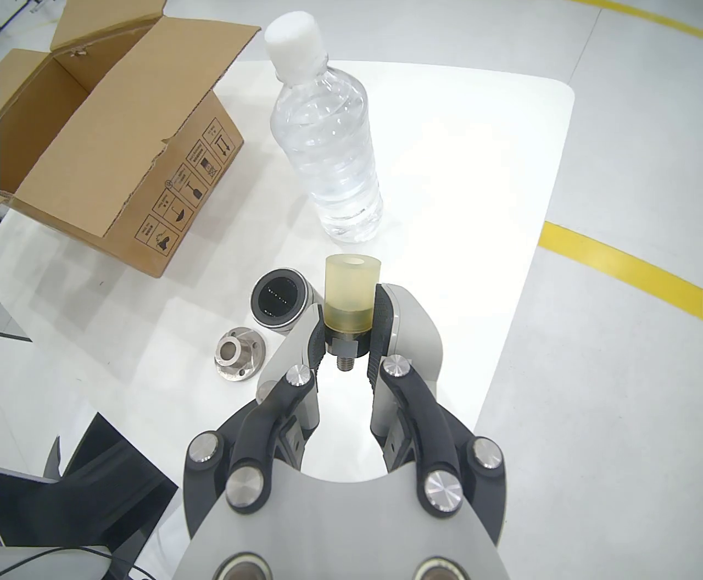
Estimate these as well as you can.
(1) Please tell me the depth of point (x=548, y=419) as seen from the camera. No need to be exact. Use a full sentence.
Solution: Point (x=548, y=419) sits 681mm from the camera.
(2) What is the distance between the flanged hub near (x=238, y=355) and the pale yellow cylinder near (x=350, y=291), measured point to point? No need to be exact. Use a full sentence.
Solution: distance from the flanged hub near (x=238, y=355) to the pale yellow cylinder near (x=350, y=291) is roughly 186mm
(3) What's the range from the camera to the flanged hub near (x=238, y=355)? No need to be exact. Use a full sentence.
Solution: The estimated depth of the flanged hub near (x=238, y=355) from the camera is 250mm.
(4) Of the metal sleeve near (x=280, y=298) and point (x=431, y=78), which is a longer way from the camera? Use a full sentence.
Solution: When the metal sleeve near (x=280, y=298) and point (x=431, y=78) are compared by camera distance, the farther is point (x=431, y=78).
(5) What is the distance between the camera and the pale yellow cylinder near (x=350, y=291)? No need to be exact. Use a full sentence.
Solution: Measured from the camera, the pale yellow cylinder near (x=350, y=291) is 108mm away.
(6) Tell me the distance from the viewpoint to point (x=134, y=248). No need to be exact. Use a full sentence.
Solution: Looking through the camera, point (x=134, y=248) is about 290mm away.
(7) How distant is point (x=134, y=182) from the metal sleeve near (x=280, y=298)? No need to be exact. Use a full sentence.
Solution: In the real scene, the metal sleeve near (x=280, y=298) and point (x=134, y=182) are separated by 136mm, point to point.
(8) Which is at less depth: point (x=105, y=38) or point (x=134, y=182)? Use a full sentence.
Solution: Between point (x=105, y=38) and point (x=134, y=182), the lens is nearest to point (x=134, y=182).
